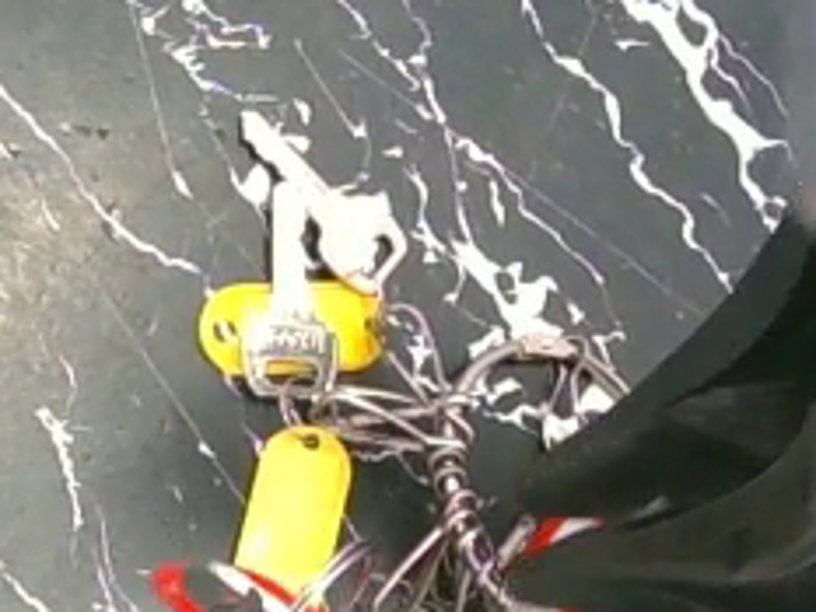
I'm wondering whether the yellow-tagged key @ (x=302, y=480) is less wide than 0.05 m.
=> Yes
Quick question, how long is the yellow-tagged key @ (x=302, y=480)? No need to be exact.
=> 4 cm
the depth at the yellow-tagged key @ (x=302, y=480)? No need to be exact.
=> 33 cm
